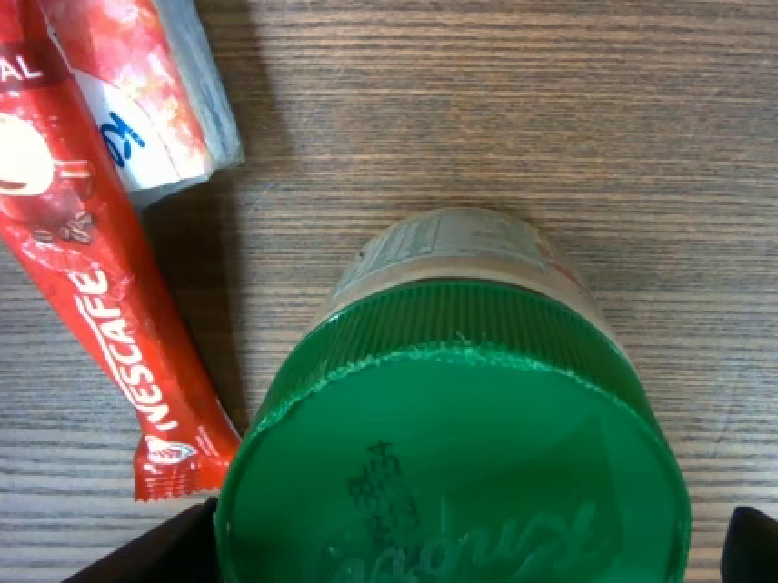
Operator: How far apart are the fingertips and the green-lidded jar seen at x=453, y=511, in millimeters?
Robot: 19 mm
